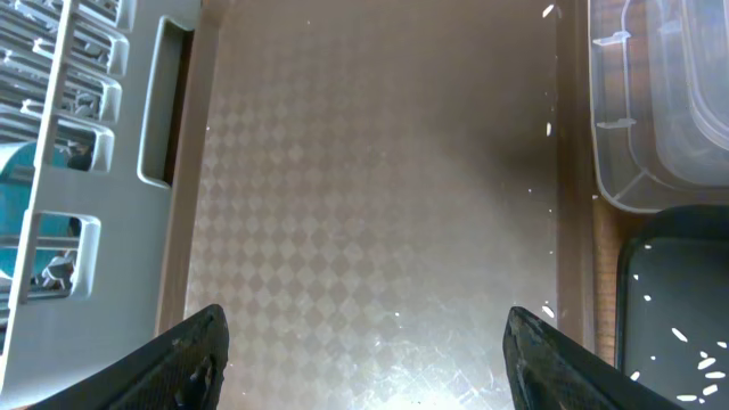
What's the straight distance from the spot at 395,123 over to the spot at 471,70? In cm, please. Just the number.
Answer:
5.5
Is the spot at 565,194 nearer than 9 cm to the camera or not? Return a boolean.
Answer:
false
What's the camera depth reading for the spot at 56,277? In cm, please. Just the number.
Answer:
26.1
